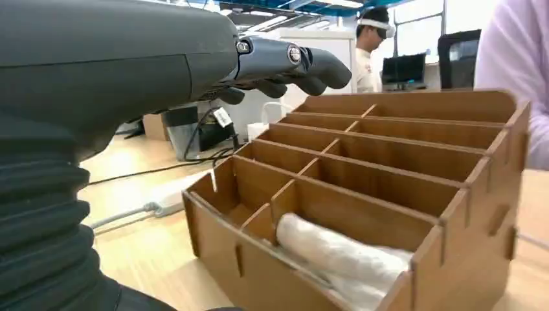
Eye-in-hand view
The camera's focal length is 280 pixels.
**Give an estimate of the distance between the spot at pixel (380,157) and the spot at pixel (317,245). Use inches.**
Somewhere around 2.9 in.

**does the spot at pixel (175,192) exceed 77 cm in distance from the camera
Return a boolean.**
false

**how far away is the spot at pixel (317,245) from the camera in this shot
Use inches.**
It's roughly 5.9 in from the lens.

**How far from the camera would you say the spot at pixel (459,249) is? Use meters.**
It's about 0.123 m away.

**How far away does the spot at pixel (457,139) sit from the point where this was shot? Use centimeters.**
About 16.7 cm.

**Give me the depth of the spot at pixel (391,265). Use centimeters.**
About 12.0 cm from the camera.

